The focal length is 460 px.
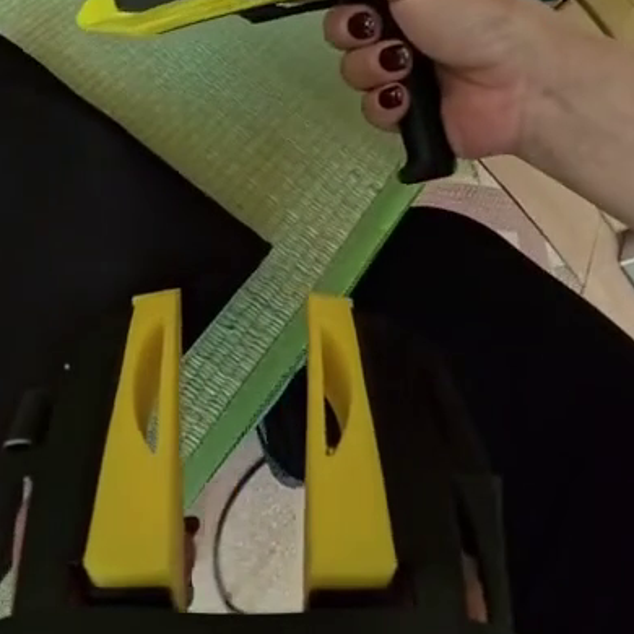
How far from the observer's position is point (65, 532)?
61 millimetres

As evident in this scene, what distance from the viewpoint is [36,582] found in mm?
53

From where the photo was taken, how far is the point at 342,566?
0.065 metres

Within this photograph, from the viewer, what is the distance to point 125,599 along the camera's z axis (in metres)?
0.057

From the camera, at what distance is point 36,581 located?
0.054 metres

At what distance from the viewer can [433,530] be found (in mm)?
71

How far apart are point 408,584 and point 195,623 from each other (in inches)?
1.29

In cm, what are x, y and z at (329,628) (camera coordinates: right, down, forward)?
(0.3, 4.0, 5.1)

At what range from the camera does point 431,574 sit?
65 millimetres

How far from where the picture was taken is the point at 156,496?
2.74 inches

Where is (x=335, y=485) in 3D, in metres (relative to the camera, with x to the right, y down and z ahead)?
(0.004, 0.029, 0.076)

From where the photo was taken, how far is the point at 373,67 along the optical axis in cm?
17.7

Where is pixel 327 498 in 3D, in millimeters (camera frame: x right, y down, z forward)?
(2, 30, 74)
